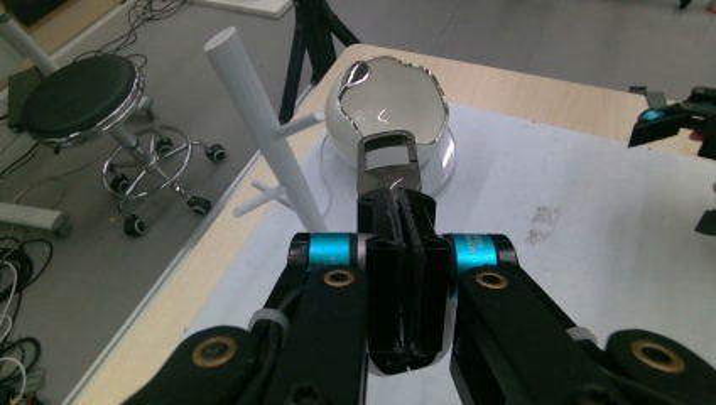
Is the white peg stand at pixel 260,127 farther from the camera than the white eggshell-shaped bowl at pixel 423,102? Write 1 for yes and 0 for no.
0
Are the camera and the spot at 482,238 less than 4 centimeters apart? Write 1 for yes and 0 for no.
0
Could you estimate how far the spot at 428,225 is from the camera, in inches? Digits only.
3.5
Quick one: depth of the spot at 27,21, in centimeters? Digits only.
188.5
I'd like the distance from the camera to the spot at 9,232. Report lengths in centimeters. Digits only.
134.7
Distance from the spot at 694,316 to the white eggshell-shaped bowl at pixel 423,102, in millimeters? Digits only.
326
